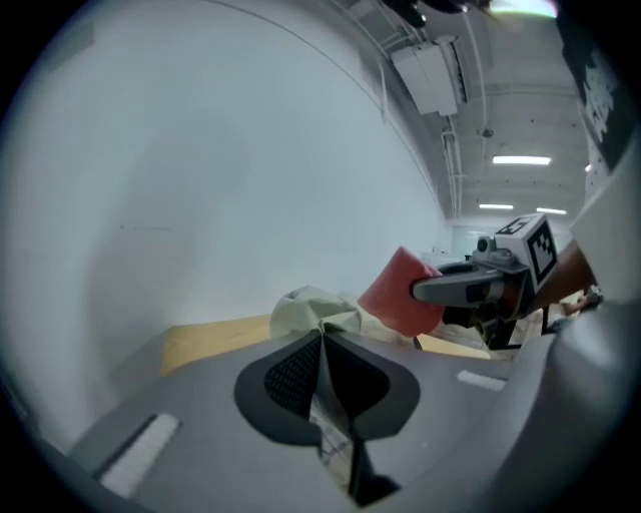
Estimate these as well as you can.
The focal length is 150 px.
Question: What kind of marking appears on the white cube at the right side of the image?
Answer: Black-and-white square fiducial patterns

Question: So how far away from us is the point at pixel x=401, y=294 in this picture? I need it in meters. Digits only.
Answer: 0.163

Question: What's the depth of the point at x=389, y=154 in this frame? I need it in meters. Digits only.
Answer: 0.996

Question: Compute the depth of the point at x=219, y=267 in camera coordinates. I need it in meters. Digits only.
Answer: 0.361

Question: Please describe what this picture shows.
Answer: A wide-angle view from a gripper shows its dark fingers at a pale, crumpled cloth-like item near a white wall, while a second gripper device on the right holds a reddish-pink object.

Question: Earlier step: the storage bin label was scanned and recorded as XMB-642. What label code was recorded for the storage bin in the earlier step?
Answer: XMB-642

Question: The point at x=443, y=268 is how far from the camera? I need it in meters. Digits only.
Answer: 0.175

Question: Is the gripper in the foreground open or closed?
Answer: The foreground gripper appears to be closed, with its finger tips together on a pale material.

